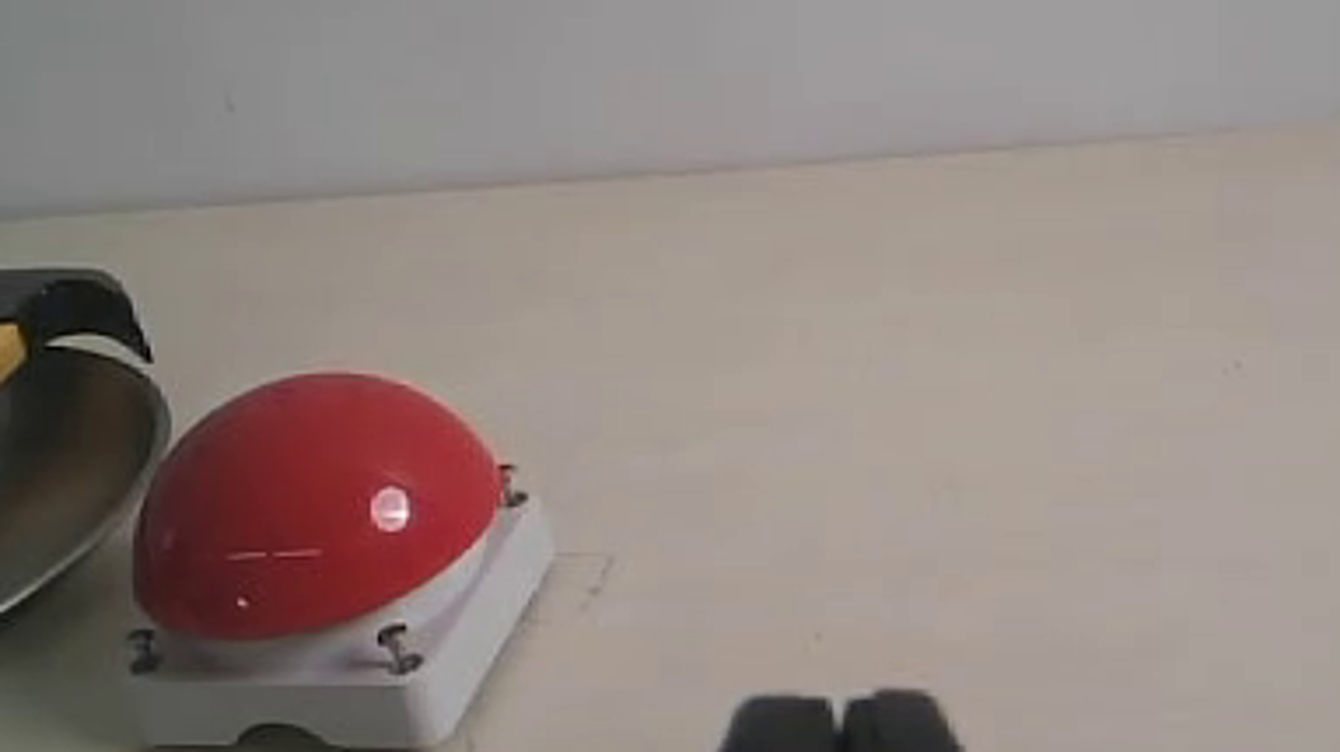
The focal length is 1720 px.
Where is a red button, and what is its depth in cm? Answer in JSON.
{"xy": [316, 498], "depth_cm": 41.1}
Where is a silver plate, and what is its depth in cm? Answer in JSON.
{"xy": [50, 459], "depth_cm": 56.4}
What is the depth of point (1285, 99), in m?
0.676
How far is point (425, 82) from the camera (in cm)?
71.6
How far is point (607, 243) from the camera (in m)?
0.669
